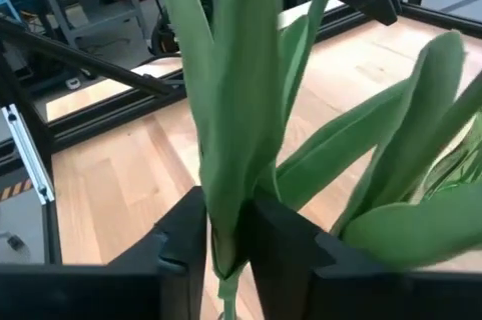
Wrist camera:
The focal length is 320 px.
I need to move sideways to line up with the green vase, and the move is 233 mm to the right.
Along the gripper's pointing direction, the green vase lies ahead of the fingertips by 161 mm.
In the left-right direction, the leaf located at (412, 235) is displaced from the claw by 39 mm to the right.
